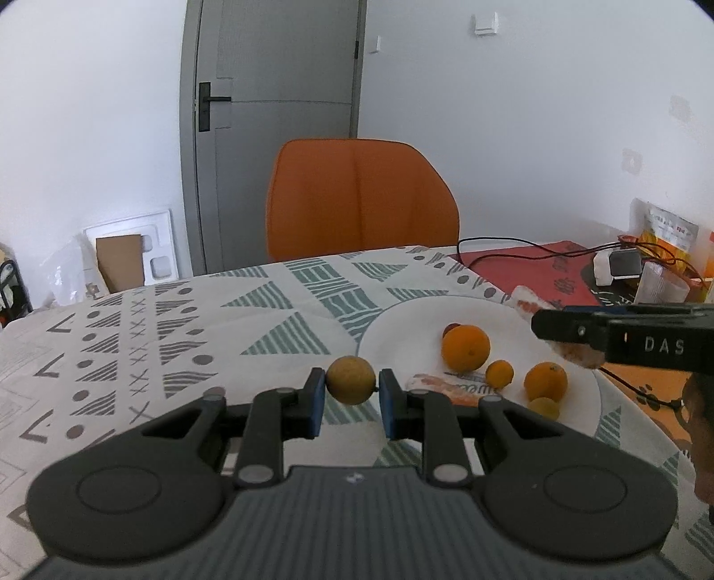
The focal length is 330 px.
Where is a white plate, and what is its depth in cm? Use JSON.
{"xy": [402, 341], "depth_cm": 28.2}
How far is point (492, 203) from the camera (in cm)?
96.4
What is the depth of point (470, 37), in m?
0.807
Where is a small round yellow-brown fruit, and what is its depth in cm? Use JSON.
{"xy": [350, 375], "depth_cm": 14.4}
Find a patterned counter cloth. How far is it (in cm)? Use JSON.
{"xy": [88, 371], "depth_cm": 23.3}
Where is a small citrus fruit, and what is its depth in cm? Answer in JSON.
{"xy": [464, 345], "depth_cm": 26.0}
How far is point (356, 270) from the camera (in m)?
0.447
